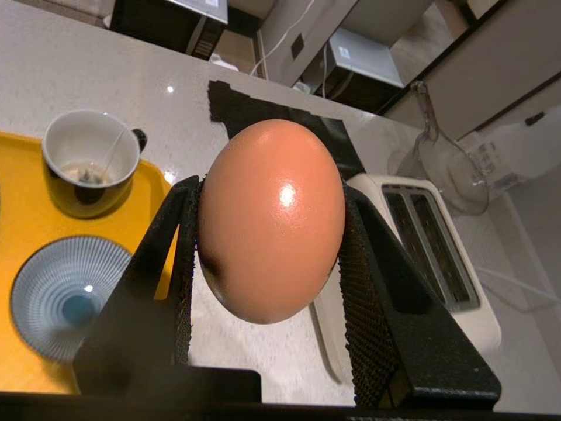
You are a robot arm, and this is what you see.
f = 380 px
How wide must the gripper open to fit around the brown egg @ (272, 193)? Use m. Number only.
0.042
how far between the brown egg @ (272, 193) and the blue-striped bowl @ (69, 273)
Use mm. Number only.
289
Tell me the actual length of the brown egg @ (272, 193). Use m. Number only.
0.061
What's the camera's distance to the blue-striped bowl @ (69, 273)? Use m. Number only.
0.336
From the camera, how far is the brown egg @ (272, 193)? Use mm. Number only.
100
